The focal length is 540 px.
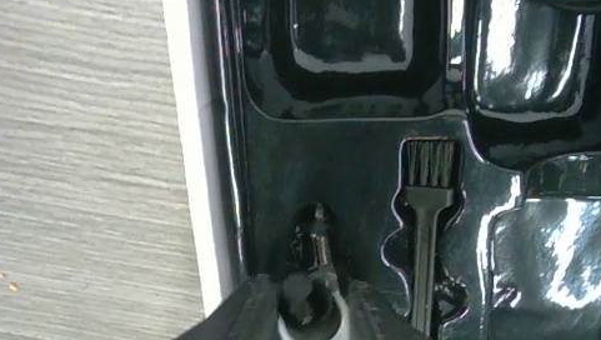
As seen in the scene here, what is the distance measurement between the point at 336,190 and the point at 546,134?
0.197 ft

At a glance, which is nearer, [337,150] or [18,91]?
[337,150]

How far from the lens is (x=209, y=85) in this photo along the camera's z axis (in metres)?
0.136

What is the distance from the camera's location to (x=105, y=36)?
19.6 centimetres

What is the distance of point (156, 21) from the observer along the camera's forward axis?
19.2 centimetres

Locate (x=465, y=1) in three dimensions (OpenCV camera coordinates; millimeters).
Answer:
(43, -44, 145)

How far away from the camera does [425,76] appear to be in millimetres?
154

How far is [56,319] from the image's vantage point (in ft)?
0.781

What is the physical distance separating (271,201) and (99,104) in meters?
0.093

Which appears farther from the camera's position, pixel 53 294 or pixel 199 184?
pixel 53 294

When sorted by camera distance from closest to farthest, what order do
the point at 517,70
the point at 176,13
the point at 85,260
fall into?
the point at 176,13, the point at 517,70, the point at 85,260

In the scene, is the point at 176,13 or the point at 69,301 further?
the point at 69,301

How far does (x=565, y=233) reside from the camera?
147 mm

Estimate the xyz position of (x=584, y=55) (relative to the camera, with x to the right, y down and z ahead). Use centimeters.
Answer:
(7.5, -3.0, 14.4)

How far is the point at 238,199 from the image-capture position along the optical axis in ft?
0.481

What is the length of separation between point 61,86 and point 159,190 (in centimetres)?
5.1

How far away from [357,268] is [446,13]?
0.241 feet

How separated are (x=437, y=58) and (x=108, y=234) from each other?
0.147 meters

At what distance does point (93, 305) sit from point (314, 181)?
0.141m

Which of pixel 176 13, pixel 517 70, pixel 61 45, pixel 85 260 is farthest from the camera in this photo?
pixel 85 260

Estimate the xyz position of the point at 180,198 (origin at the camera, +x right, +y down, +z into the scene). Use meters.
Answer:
(-0.047, 0.011, 0.211)

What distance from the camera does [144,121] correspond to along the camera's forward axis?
20.4 cm

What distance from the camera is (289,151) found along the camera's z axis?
0.468ft
